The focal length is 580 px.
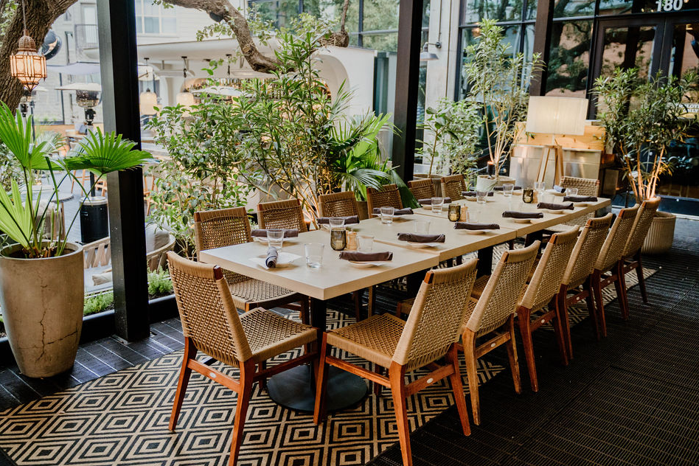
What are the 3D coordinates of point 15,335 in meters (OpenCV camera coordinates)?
(-1.89, 0.58, 3.28)

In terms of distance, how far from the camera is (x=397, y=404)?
99.2 inches

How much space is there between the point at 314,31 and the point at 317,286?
322 cm

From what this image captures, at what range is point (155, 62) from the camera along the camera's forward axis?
39.8ft

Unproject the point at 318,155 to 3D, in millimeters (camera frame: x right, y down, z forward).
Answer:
(-256, -651, 4859)

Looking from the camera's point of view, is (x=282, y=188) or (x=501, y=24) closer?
(x=282, y=188)

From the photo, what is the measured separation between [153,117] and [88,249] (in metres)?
1.33

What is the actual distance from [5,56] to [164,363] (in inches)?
122

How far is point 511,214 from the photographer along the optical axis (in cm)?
427

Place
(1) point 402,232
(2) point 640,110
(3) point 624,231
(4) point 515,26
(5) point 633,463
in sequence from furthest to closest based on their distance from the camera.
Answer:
(4) point 515,26 > (2) point 640,110 > (3) point 624,231 > (1) point 402,232 > (5) point 633,463

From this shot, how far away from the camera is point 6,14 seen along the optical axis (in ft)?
15.3

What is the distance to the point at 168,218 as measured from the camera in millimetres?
5259

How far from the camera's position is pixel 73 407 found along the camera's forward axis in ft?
10.0

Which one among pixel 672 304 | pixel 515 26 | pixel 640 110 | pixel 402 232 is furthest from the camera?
pixel 515 26

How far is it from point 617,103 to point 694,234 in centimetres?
230

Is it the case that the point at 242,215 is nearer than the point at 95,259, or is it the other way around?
the point at 242,215

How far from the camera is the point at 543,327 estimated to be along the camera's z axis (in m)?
4.41

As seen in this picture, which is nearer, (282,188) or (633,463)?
(633,463)

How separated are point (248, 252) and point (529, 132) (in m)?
4.14

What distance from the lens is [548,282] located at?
3.35 meters

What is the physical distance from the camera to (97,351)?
3742 mm

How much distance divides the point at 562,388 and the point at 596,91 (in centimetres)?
562

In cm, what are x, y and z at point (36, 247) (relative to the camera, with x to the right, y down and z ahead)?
(-179, 8, 332)
